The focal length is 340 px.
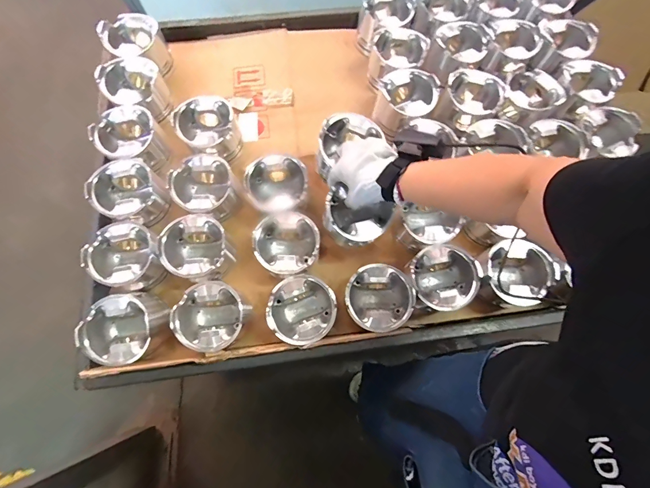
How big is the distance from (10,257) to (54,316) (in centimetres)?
29.6

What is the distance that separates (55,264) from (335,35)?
1151 mm

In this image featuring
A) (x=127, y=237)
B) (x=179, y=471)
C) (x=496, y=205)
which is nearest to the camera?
(x=496, y=205)

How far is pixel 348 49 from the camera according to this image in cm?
80.1

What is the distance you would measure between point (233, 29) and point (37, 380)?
1.18 meters

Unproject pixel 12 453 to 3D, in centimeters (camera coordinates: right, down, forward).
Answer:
(-97.4, 65.3, 107.3)

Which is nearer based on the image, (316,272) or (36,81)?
(316,272)

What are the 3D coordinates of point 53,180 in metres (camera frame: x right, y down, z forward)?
(-0.997, -0.232, 1.253)

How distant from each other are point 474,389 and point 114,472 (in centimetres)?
97.0

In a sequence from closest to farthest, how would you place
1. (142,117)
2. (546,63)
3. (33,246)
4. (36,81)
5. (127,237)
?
(127,237)
(142,117)
(546,63)
(33,246)
(36,81)

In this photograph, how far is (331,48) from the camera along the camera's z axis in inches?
30.99

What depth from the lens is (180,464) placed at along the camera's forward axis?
1.07 meters

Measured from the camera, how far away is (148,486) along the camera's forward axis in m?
1.02

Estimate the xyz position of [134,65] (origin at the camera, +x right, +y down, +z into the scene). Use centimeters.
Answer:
(-37.8, -35.5, 67.5)

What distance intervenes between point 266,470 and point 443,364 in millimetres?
949

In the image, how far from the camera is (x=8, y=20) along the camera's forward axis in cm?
152.6

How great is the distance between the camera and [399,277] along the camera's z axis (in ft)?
1.91

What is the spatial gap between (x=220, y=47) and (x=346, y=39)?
0.29 meters

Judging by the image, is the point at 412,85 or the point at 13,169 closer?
the point at 412,85

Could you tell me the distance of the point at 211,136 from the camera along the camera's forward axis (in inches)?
25.13

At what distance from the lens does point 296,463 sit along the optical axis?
119.5 cm

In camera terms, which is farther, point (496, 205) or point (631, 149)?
point (631, 149)

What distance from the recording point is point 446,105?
2.377 ft
